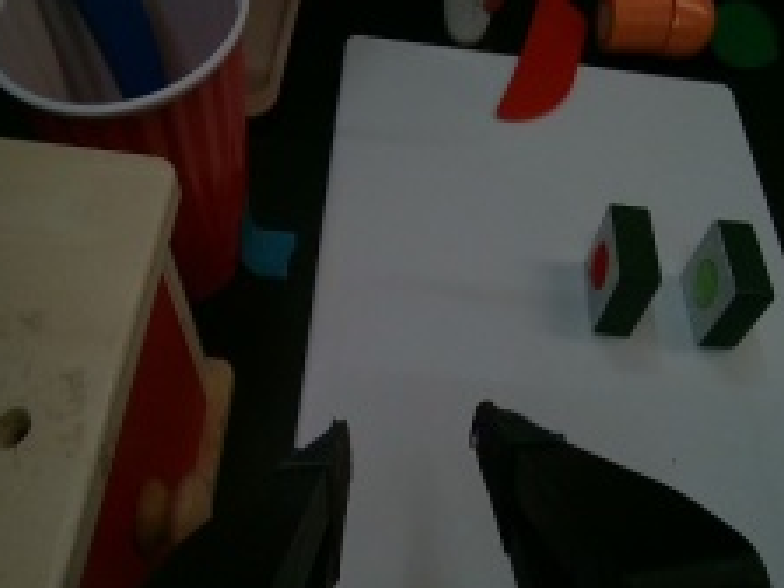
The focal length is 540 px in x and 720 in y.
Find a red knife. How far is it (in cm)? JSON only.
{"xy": [544, 78], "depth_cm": 35.0}
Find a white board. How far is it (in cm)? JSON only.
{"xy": [456, 239], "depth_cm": 29.3}
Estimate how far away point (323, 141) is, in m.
0.315
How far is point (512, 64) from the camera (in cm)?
35.4
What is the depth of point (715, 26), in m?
0.378
